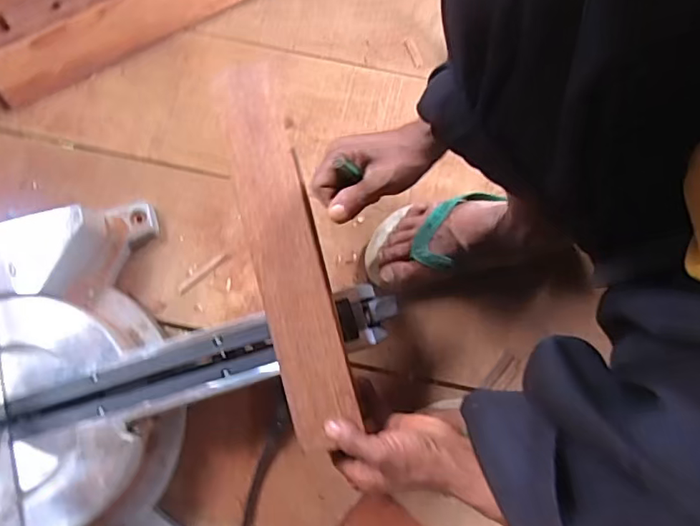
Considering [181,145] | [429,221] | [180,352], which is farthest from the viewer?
[181,145]

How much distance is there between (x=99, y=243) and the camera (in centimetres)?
60.5

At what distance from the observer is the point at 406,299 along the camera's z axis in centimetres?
64.2

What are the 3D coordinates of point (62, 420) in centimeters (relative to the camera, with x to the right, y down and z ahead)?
(-29.3, 16.0, 54.3)

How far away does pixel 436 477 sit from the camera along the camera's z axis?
0.465 meters

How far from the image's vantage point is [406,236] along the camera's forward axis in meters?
0.628

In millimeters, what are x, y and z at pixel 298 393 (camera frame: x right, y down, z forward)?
(-50, 126, 516)

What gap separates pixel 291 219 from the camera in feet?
1.746

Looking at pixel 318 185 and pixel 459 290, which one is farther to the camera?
pixel 459 290

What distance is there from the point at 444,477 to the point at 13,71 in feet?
2.285

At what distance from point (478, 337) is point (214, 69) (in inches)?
19.23

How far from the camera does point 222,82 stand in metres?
0.557

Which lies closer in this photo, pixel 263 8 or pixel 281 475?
pixel 281 475

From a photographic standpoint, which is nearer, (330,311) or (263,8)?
(330,311)

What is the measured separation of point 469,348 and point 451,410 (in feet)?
0.288

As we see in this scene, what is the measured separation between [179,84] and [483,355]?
0.521m

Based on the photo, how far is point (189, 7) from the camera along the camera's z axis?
710mm

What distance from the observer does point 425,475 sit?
46.6 centimetres

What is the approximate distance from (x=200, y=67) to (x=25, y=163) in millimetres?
254

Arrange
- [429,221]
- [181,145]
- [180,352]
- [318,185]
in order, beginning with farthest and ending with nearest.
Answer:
1. [181,145]
2. [429,221]
3. [180,352]
4. [318,185]

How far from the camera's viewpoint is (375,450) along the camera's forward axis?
0.478m

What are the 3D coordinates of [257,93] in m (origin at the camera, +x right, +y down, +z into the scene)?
(-0.095, -0.173, 0.544)

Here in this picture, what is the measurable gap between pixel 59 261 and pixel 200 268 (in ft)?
0.496
